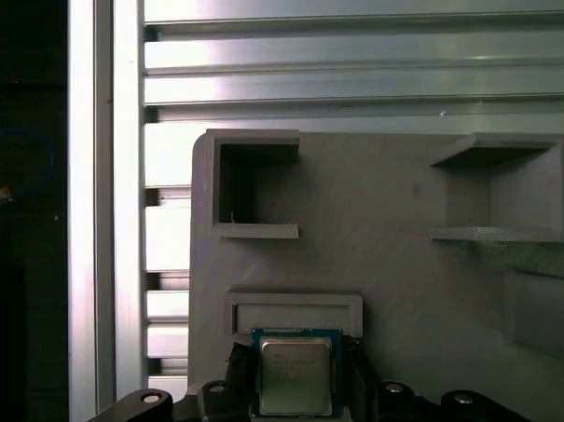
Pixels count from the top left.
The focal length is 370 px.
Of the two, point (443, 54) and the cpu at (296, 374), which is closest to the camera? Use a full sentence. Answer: Between point (443, 54) and the cpu at (296, 374), the one that comes first in depth is the cpu at (296, 374).
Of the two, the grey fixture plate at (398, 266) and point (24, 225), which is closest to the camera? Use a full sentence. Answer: Between the grey fixture plate at (398, 266) and point (24, 225), the one that comes first in depth is the grey fixture plate at (398, 266).
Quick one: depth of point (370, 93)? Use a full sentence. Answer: The z-distance from the camera to point (370, 93) is 17.6cm.
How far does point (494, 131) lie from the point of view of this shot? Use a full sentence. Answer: Relative to the camera, point (494, 131) sits at a depth of 17.5cm.
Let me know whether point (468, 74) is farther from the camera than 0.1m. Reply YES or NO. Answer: YES
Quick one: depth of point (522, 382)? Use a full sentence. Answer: Along the camera's viewing axis, point (522, 382) is 16.3cm out.
